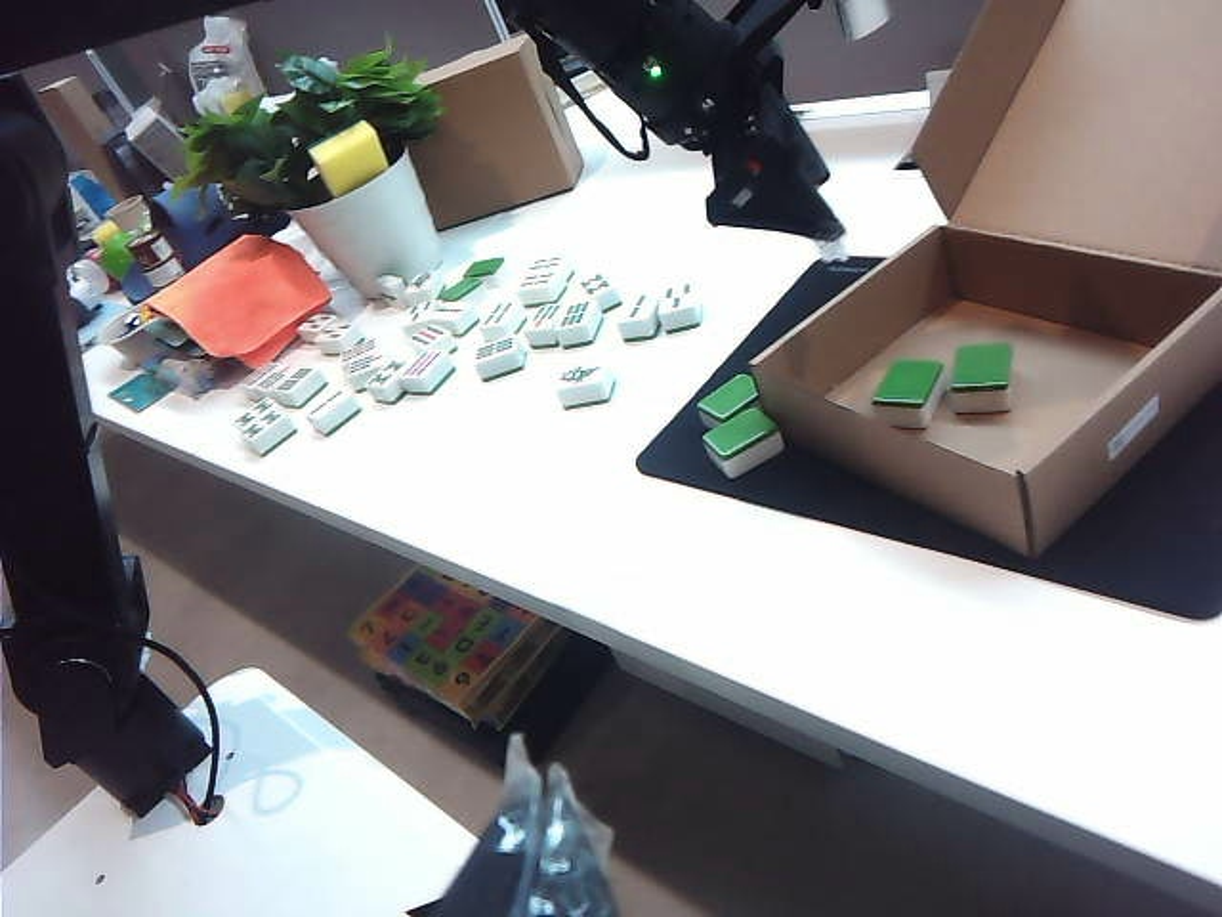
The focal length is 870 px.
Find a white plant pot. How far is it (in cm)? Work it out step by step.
Position in the image: (375, 230)
Edge pixels: (328, 258), (427, 207)
Span in pixels = sqrt((427 - 328)^2 + (258 - 207)^2) = 111 px
Physical span ≈ 13.5 cm
Distance = focal length * physical span / span in pixels = 870 * 13.5 / 111 = 105.8 cm
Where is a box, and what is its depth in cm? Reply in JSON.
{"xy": [503, 151], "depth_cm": 112.4}
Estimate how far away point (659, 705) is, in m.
1.41
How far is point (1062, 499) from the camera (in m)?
0.44
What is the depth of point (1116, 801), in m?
0.35
